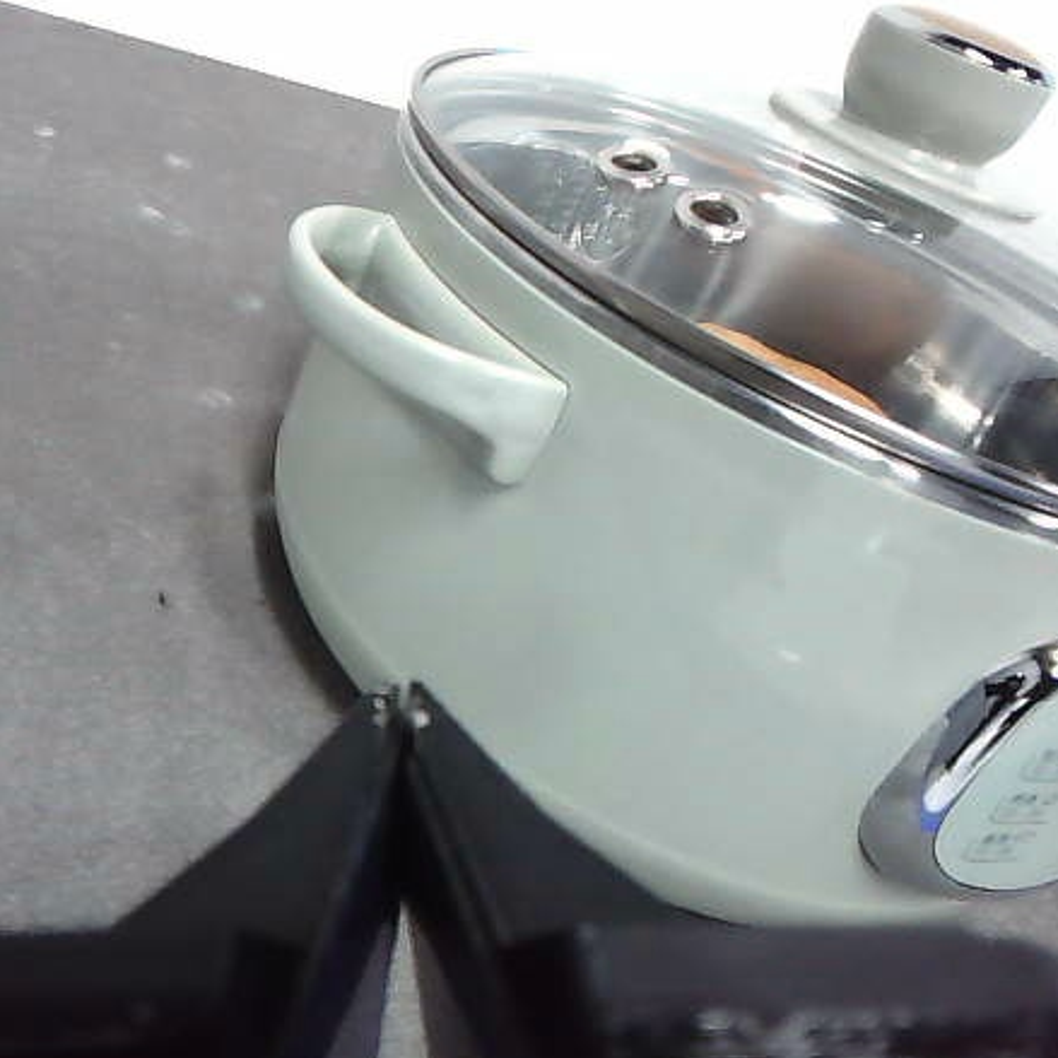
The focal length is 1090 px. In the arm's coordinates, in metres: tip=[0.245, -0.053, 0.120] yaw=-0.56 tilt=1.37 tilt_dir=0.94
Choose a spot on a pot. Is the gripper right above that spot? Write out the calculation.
Pot: at (714, 437)
Going straight down, the gripper lands: below the picture
Offset right in the picture: about 0.057 m
Offset up in the picture: about 0.077 m
Picture right, in the arm's axes = (cos(yaw), sin(yaw)) = (cos(-0.56), sin(-0.56)) = (0.847, -0.531)
Picture up, in the arm's axes = (-sin(yaw), cos(yaw)) = (0.531, 0.847)
Move = offset right * picture right + offset up * picture up = 0.057 * (0.847, -0.531) + 0.077 * (0.531, 0.847) = (0.089, 0.035) m
Goal = tip + move = (0.245, -0.053) + (0.089, 0.035) = (0.334, -0.018) m
Distance to move = sqrt(0.089^2 + 0.035^2) = 0.096 m
Lined up (within 0.02 m)? 0.096 >= 0.02, so no
